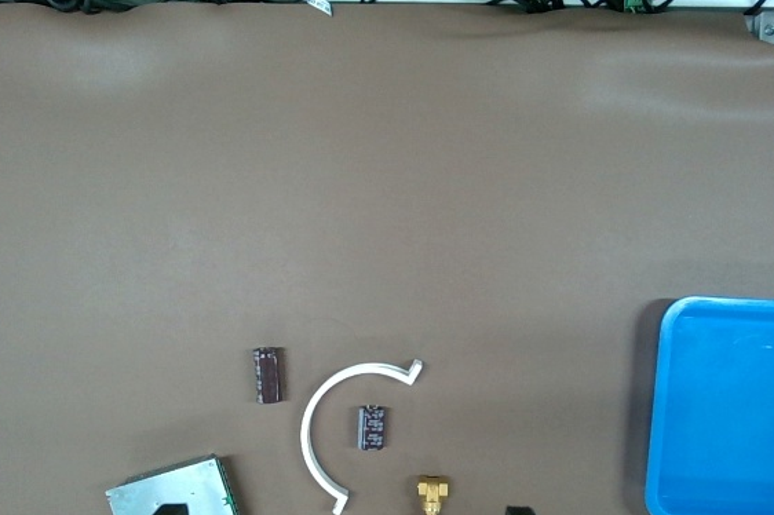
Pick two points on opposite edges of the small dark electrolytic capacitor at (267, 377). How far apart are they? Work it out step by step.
Physical span ≈ 6.1 cm
Edges: (266, 347), (268, 402)
Span in the image = √((268 - 266)² + (402 - 347)²) = 55 px
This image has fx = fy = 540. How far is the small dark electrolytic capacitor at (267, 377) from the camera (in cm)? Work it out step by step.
Depth = focal length · physical span / span in the image = 540 · 6.1 / 55 = 59.9 cm
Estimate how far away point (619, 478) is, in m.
0.629
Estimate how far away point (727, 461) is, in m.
0.627
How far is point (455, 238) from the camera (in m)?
0.611
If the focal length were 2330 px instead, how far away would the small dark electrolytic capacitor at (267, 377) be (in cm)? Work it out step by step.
Depth = focal length · physical span / span in the image = 2330 · 6.1 / 55 = 258.4 cm
